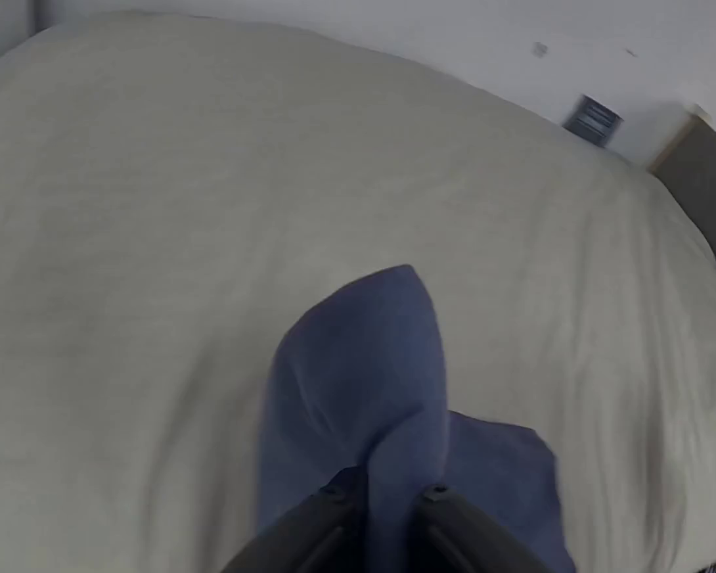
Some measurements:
Work out whether the spot at (611, 36) or the spot at (515, 277) is the more distant one. Answer: The spot at (611, 36).
closer one? the spot at (244, 328) / the spot at (109, 386) Answer: The spot at (109, 386).
Quick sanity check: the spot at (551, 458) more than 20 centimetres out from the camera? Answer: Yes.
Give me the depth of the spot at (258, 39). Answer: Approximately 74.4 centimetres.
does the spot at (690, 490) sit further than 20 centimetres away from the lens Answer: Yes.
